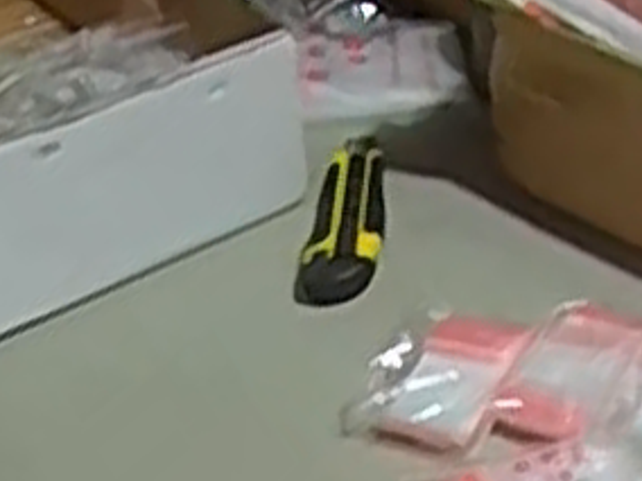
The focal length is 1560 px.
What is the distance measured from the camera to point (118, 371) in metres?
0.710

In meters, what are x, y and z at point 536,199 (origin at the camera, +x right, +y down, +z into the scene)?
(0.117, -0.022, 0.839)

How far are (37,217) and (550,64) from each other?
0.839 ft

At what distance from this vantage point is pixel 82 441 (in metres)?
0.679

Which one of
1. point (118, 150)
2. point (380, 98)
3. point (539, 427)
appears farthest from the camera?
point (380, 98)

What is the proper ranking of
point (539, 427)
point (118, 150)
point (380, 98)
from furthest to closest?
point (380, 98), point (118, 150), point (539, 427)

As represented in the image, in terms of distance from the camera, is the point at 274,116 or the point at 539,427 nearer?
the point at 539,427

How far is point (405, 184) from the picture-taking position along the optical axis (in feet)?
2.791

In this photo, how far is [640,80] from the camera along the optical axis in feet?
2.390

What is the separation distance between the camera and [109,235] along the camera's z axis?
770 millimetres

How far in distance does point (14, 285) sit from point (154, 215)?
0.076 metres

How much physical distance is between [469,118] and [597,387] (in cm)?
25.2

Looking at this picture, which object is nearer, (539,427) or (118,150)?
(539,427)

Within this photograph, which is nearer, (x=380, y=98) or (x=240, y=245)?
(x=240, y=245)

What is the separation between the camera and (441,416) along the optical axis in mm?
690

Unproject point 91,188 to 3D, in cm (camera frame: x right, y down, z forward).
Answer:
(-10.8, -2.5, 74.8)

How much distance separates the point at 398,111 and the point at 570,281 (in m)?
0.149

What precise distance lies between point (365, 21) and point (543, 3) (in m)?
0.221

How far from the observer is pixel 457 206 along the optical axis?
2.761 feet

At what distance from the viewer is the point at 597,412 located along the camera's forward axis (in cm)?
67.8

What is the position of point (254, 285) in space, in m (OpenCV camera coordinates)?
(-0.033, 0.022, 0.777)

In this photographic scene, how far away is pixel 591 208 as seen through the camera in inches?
31.84

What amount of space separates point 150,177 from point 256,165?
6.0 centimetres
